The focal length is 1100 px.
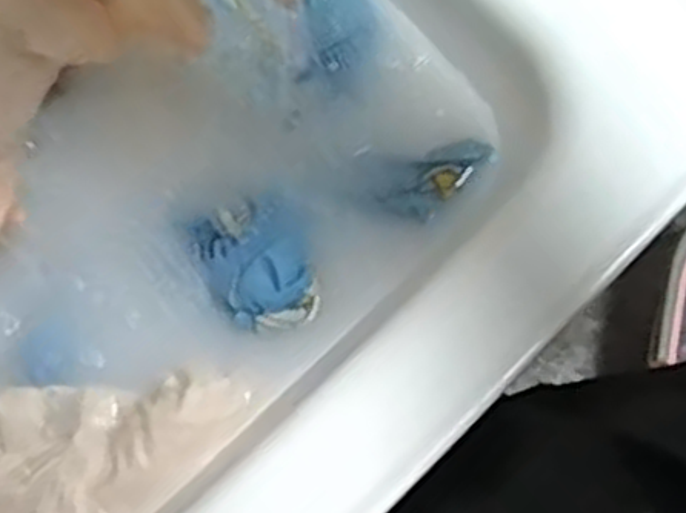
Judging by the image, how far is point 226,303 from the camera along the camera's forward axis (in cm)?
56.6

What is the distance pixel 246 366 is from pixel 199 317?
3.5 centimetres

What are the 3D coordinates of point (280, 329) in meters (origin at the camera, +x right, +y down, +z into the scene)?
(-0.030, 0.036, 0.565)

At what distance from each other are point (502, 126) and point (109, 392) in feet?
0.782

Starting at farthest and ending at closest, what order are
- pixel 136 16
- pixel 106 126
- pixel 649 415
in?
pixel 106 126, pixel 136 16, pixel 649 415

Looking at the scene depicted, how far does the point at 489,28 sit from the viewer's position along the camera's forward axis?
567 millimetres

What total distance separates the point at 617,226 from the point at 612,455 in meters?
0.175

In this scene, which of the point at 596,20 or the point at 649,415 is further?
the point at 596,20

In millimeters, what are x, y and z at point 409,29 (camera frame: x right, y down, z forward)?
(37, -126, 602)

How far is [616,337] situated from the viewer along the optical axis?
1.286m

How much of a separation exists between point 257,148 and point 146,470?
6.69 inches

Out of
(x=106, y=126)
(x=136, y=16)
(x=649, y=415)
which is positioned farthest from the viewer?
(x=106, y=126)

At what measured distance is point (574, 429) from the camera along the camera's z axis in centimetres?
44.9

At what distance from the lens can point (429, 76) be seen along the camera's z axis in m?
0.599

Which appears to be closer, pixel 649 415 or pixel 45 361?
pixel 649 415

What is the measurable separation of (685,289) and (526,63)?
2.129 ft

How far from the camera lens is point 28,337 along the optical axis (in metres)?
0.573

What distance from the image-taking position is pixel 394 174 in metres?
0.579

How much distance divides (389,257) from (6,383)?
19.6 cm

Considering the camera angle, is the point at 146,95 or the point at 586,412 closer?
the point at 586,412

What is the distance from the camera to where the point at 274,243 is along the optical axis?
0.571 meters

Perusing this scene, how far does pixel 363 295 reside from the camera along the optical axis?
22.25 inches

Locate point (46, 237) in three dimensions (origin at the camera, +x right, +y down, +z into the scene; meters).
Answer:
(-0.148, -0.011, 0.579)
